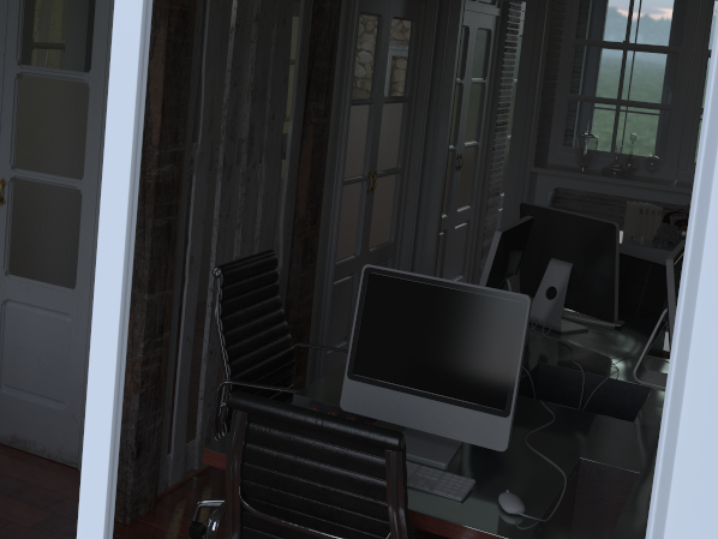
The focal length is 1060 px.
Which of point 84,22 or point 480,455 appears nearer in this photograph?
point 480,455

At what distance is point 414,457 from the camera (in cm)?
298

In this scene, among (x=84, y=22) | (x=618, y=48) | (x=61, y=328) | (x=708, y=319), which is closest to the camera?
(x=708, y=319)

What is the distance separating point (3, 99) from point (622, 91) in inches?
141

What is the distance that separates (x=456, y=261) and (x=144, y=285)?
13.1 feet

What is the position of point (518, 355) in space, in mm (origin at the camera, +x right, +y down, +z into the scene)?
(417, 224, 2889)

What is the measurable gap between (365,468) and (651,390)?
1726 millimetres

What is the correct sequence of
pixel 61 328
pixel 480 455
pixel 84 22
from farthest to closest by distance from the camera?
pixel 61 328 > pixel 84 22 > pixel 480 455

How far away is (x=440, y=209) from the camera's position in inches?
251

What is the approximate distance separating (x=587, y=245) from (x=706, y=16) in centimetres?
226

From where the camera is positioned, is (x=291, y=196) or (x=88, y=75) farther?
(x=291, y=196)

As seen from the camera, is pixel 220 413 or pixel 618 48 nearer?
pixel 220 413

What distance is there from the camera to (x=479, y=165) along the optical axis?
7.61 meters

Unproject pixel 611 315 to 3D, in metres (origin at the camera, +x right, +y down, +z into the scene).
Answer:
(1.01, 0.18, 4.40)

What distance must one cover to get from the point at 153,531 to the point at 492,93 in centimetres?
457

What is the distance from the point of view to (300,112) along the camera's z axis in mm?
4780

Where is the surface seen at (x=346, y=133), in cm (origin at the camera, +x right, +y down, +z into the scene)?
(-6, -66, 514)

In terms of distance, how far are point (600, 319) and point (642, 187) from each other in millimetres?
1661

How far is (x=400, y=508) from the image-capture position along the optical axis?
2393 millimetres

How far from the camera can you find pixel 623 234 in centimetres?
629

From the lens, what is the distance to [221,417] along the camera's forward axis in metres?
3.72

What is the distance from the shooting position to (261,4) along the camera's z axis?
14.0 feet

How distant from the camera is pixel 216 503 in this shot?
3933 mm
